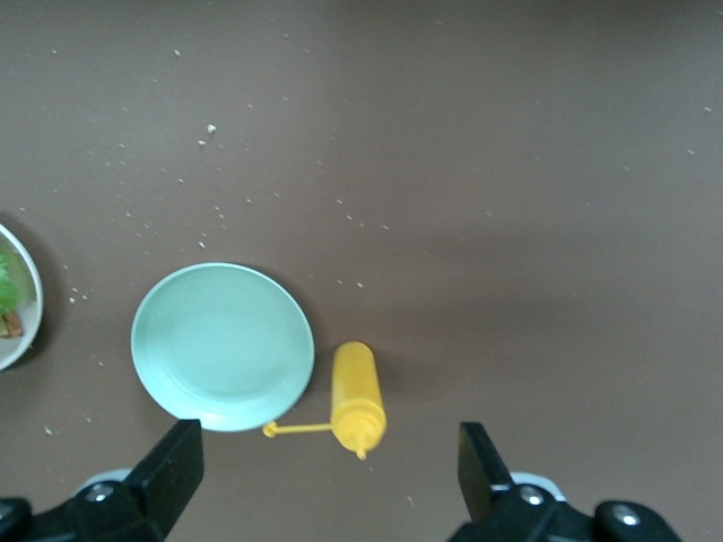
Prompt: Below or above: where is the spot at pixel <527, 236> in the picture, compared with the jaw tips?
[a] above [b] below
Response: a

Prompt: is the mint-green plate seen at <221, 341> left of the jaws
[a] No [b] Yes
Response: b

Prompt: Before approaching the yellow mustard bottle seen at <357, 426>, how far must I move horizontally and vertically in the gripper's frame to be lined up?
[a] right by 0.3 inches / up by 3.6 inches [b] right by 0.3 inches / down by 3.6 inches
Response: b

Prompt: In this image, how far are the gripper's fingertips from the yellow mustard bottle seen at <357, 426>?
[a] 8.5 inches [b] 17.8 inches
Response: a

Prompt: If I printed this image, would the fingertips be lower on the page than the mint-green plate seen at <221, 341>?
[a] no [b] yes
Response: b

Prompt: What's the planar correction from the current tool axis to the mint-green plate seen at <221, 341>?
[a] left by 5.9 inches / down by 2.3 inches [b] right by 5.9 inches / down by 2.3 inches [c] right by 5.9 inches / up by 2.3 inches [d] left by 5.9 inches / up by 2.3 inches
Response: a

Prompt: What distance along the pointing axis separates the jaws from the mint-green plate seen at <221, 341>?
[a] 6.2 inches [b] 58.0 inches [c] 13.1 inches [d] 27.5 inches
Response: c

